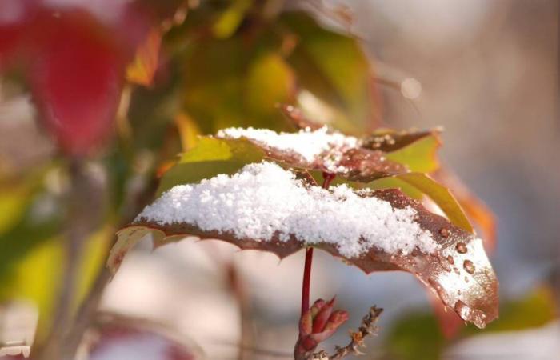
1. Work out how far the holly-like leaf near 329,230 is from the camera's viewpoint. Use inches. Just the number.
6.9
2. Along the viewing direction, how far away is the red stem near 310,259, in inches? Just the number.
7.2
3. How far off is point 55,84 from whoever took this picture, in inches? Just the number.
9.3
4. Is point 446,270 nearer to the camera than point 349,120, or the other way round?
point 446,270
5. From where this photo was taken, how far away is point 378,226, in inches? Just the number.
7.1
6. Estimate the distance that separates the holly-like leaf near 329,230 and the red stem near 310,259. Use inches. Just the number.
0.4
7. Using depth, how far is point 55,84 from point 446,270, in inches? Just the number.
3.9
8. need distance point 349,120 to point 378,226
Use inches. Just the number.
3.6
